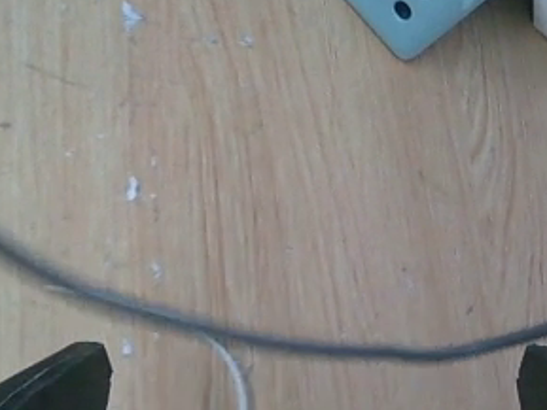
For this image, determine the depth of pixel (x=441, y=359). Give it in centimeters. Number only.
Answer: 27
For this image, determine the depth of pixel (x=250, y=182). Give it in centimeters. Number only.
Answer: 27
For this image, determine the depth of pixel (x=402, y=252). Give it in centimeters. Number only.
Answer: 28
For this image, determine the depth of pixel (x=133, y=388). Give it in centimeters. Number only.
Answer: 22
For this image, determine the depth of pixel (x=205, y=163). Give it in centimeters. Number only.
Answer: 26
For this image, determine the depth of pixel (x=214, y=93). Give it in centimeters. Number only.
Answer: 27
